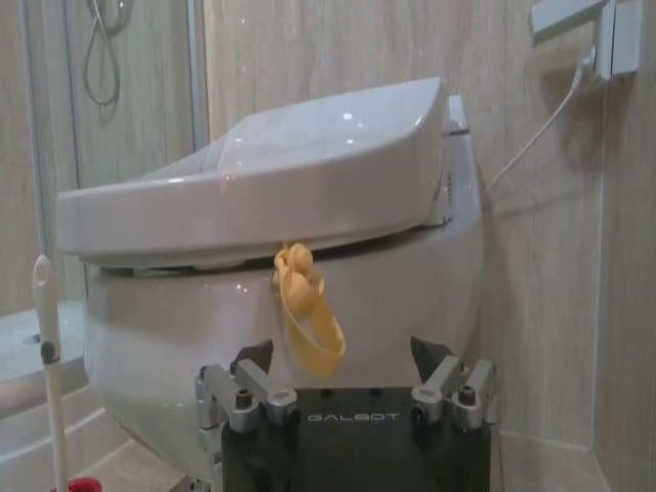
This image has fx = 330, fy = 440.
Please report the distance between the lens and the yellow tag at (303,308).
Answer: I'd say 9.0 inches.
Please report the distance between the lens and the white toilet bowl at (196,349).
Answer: I'd say 9.4 inches.
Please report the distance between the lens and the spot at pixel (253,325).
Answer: I'd say 9.3 inches.
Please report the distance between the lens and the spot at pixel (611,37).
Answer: I'd say 22.1 inches.
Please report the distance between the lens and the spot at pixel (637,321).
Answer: I'd say 18.7 inches.
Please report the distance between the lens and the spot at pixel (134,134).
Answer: I'd say 35.9 inches.
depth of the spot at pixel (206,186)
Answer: I'd say 8.8 inches.
